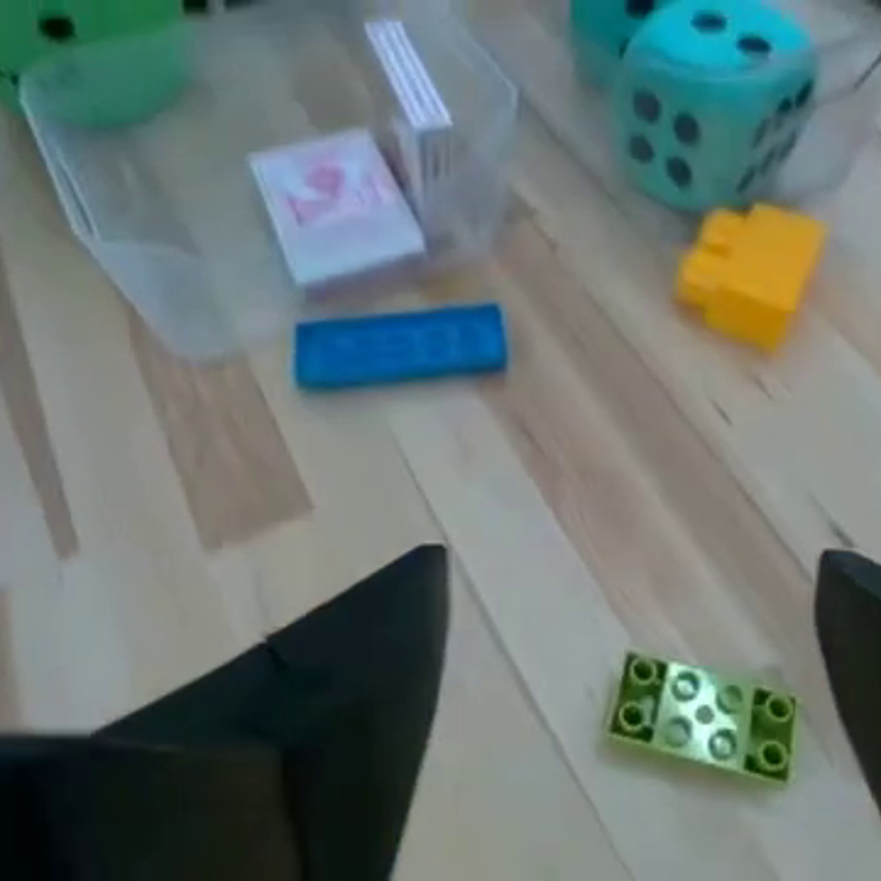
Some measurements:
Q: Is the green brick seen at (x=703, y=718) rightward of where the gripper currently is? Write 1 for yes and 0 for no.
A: 1
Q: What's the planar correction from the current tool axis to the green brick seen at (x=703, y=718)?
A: Aligning the claw with the green brick seen at (x=703, y=718) in the tool frame takes 4.0 cm to the right and 13.1 cm down.
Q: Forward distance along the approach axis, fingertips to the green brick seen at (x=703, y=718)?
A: Along the gripper's pointing direction, the green brick seen at (x=703, y=718) lies ahead of the fingertips by 12.9 cm.
